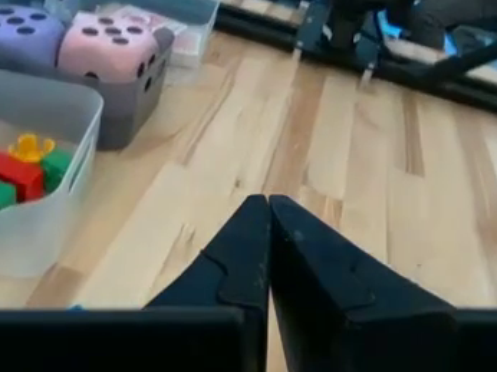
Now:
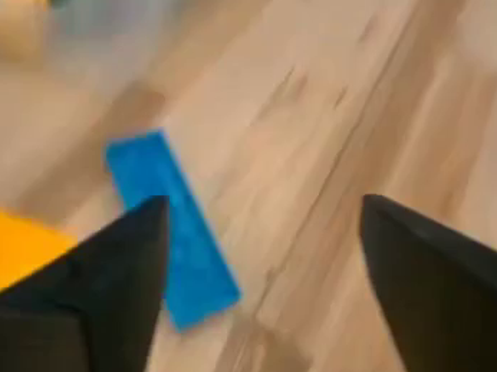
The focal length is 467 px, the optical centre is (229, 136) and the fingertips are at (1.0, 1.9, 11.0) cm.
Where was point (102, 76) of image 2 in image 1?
[24, 266]
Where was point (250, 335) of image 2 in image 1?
out of view
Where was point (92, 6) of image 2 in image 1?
[11, 217]
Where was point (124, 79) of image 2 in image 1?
[44, 265]
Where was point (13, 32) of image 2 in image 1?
out of view
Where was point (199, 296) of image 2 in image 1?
out of view
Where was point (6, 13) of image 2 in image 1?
out of view
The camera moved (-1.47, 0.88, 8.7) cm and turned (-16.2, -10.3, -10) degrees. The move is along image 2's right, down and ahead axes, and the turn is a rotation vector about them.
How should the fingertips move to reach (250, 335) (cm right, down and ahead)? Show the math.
In image 1: out of view, so can't triangulate
Estimated depth: about 21.2 cm
Right of the camera = (x - centre x) * depth / focal length = (250 - 229) * 21.2 / 467 = 1.0 cm
Down from the camera = (y - centre y) * depth / focal length = (335 - 136) * 21.2 / 467 = 9.0 cm
From the fingertips = (right, down, depth) - fingertips = (1.0, 9.0, 21.2) - (1.0, 1.9, 11.0) = (0.0, 7.1, 10.2) cm
Would the fingertips close on that exact spot? no
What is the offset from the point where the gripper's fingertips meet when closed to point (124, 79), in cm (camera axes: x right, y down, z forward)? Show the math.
In image 1: (44, 265)
Lens distortion: small
Without the rotation = (44, 265) rotated by (16.2, 10.3, 10) degrees = (133, 103)
Shift in y = 103 - 79 = 24 px
Pixels from centre = 103 - 136 = -33 px
Depth = (focal length * move down - pixels from centre * move ahead) / shift = (467 * 0.88 - (-33) * 8.7) / 24 = (410.96 - (-287.1)) / 24 = 698.06 / 24 = 29.1 cm
Right of the camera = (x - centre x) * depth / focal length = (124 - 229) * 29.1 / 467 = -6.5 cm
Down from the camera = (y - centre y) * depth / focal length = (79 - 136) * 29.1 / 467 = -3.6 cm
From the fingertips = (right, down, depth) - fingertips = (-6.5, -3.6, 29.1) - (1.0, 1.9, 11.0) = (-7.5, -5.5, 18.1) cm
Would the fingertips close on that exact spot? no
